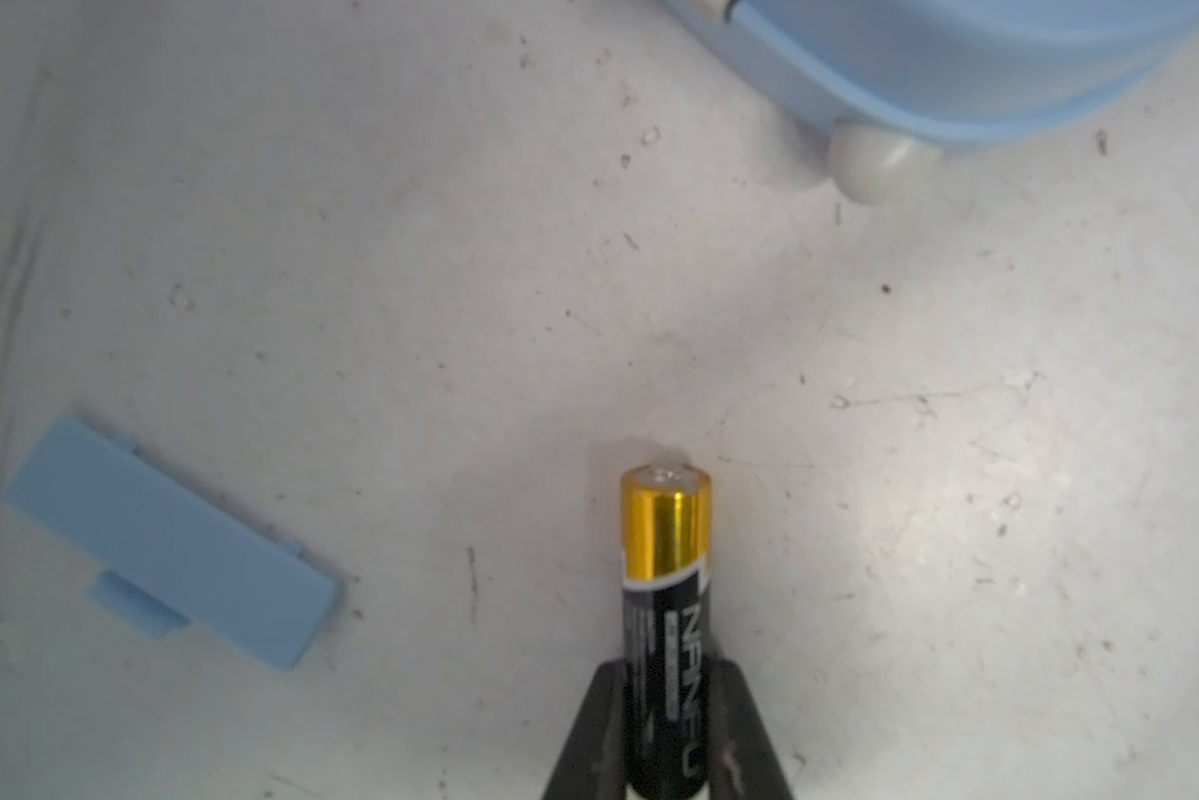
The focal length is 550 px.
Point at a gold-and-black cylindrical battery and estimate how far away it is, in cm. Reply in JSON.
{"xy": [665, 494], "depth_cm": 8.1}
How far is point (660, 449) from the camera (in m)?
0.09
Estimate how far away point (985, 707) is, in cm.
9.4
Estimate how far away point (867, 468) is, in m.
0.09
